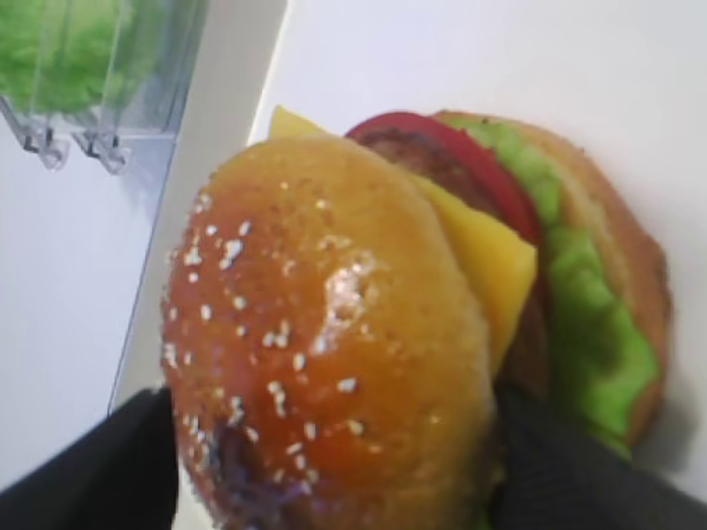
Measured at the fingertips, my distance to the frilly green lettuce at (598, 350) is 0.05 m.
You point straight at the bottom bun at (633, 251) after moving 0.06 m to the right and 0.03 m up.
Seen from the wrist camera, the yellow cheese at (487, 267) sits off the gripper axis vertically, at 0.04 m up.
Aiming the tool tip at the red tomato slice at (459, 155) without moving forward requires 0.03 m to the right and 0.05 m up.
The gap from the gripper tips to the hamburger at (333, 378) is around 0.04 m.
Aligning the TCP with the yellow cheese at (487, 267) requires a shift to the right.
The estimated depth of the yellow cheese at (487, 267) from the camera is 0.11 m.
